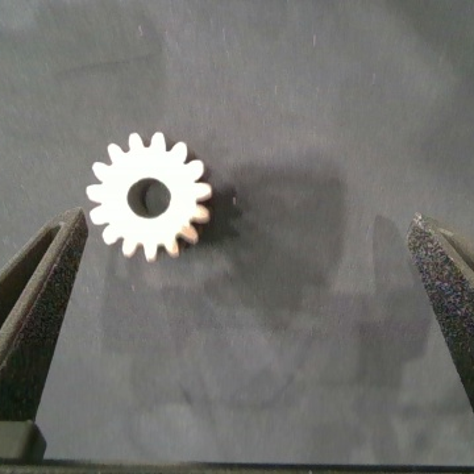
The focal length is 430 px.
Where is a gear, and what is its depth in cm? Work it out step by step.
Pixel: (146, 165)
Edge pixels: (90, 197), (208, 197)
Size in pixels = 208 - 90 = 118 px
True size ≈ 4.0 cm
Distance from the camera = focal length × true size / size in pixels = 430 × 4.0 / 118 = 14.6 cm
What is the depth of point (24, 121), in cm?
16.4
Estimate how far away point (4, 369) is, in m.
0.074
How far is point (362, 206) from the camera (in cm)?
16.4
